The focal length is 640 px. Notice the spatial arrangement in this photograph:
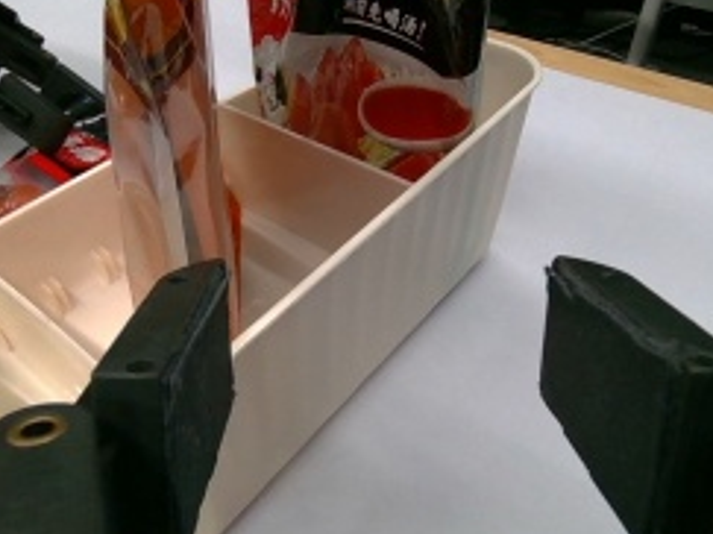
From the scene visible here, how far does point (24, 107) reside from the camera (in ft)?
1.055

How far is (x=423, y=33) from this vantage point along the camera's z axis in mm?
215

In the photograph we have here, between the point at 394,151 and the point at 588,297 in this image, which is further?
the point at 394,151

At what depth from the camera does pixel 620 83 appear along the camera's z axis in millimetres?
449

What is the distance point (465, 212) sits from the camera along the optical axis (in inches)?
9.35

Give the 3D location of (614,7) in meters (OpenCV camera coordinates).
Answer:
(0.810, -0.817, 2.018)

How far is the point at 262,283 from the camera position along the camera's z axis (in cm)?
28.5

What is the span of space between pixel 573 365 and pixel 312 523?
0.145 m

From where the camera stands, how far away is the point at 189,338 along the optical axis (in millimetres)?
76

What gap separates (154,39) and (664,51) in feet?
6.935

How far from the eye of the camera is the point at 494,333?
0.879ft

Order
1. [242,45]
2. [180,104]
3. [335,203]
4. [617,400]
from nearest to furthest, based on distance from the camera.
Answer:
[617,400] < [180,104] < [335,203] < [242,45]

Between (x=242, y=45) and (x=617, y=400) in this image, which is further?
(x=242, y=45)

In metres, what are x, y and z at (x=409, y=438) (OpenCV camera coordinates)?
(0.019, 0.062, 0.232)

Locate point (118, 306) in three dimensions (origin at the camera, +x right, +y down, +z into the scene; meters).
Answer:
(-0.103, 0.017, 0.272)

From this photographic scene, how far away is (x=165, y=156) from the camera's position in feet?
0.374

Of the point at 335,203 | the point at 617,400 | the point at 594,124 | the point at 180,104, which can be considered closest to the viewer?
the point at 617,400

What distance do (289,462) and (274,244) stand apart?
0.111m

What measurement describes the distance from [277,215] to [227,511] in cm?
14.9

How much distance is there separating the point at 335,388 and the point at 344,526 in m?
0.044

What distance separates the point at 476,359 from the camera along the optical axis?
258 mm

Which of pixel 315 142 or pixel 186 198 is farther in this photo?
pixel 315 142
